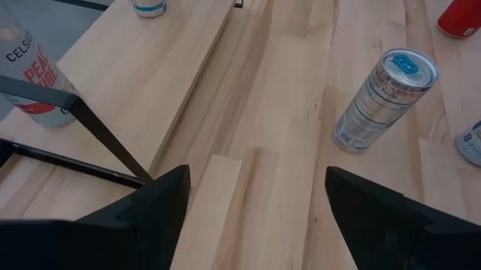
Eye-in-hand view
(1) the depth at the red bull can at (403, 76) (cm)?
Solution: About 22.6 cm.
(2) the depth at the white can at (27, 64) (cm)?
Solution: About 22.0 cm.
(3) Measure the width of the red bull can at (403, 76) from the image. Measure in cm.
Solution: The red bull can at (403, 76): about 5.2 cm.
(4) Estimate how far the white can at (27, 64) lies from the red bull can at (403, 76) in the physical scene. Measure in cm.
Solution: Approximately 34.8 cm.
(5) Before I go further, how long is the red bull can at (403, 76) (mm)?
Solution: Estimated 140 mm.
